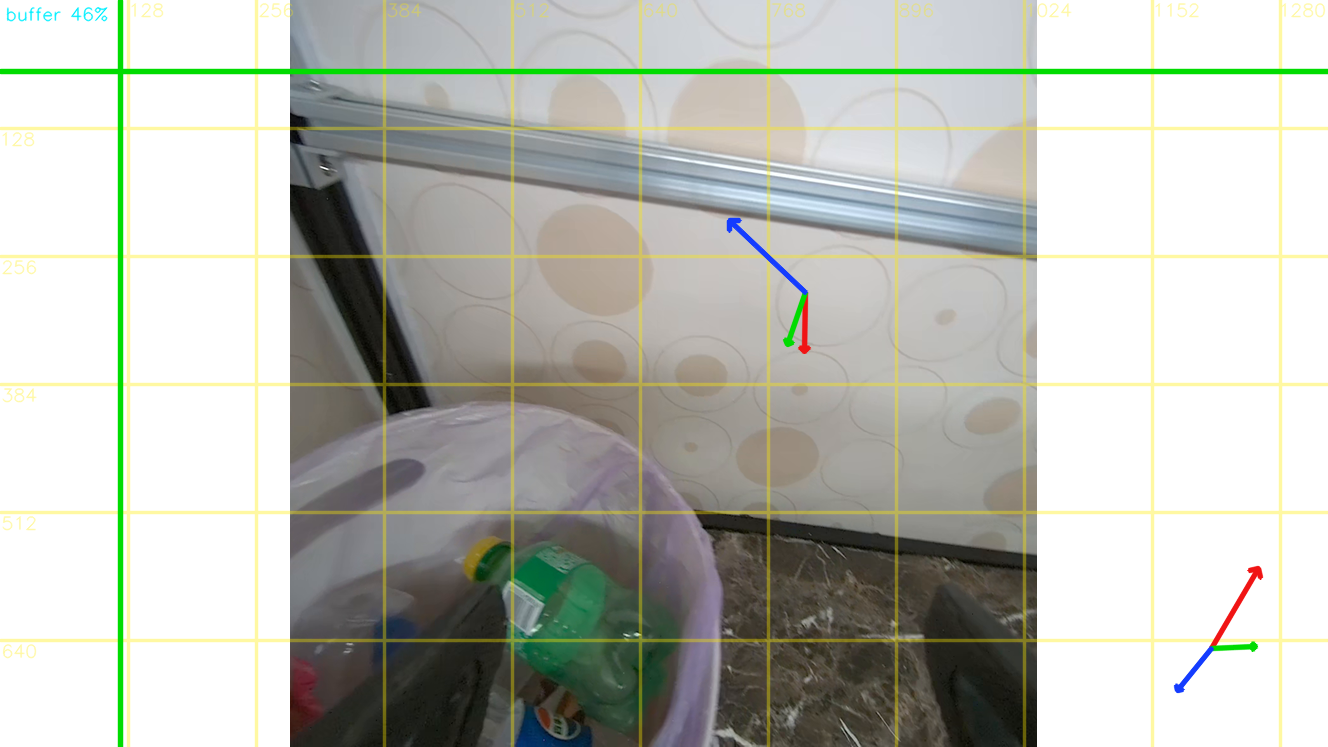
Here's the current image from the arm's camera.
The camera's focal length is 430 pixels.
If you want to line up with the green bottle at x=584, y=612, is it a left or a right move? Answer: left
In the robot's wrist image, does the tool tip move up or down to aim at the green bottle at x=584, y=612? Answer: down
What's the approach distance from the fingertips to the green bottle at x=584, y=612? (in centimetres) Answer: 9.7
